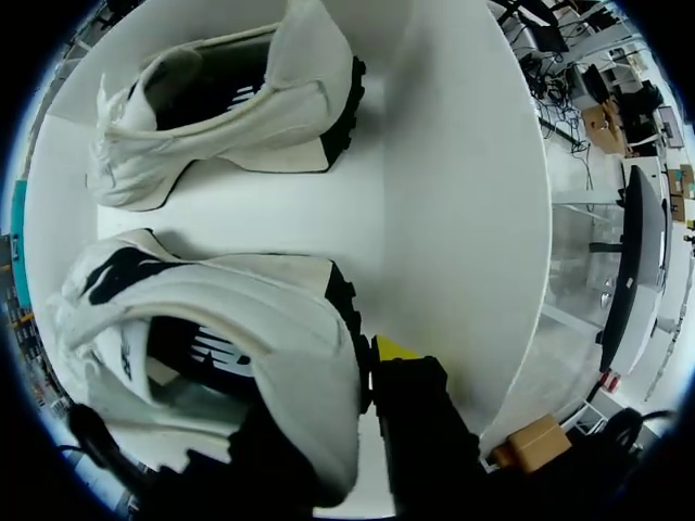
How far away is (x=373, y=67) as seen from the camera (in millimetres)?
145

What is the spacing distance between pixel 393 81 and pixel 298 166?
10.1 cm

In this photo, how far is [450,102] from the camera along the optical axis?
0.241 feet

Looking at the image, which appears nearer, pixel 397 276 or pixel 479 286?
pixel 479 286

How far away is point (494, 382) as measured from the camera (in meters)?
0.06

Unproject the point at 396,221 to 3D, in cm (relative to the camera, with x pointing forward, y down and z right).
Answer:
(15.5, -2.3, 3.1)

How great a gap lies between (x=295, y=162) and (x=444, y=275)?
0.420ft

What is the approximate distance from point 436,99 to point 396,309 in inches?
5.25

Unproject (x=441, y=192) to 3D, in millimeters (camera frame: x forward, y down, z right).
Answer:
(95, -28, 40)

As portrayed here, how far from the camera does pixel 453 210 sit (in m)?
0.09

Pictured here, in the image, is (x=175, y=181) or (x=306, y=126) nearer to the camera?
(x=306, y=126)

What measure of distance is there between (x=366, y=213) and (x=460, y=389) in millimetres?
138

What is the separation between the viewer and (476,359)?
0.07 m

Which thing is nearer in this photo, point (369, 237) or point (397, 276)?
point (397, 276)

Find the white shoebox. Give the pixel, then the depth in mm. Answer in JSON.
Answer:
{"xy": [456, 163], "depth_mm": 79}

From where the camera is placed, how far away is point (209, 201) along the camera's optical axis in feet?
0.55

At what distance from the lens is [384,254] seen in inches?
6.99

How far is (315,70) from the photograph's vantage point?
73 mm
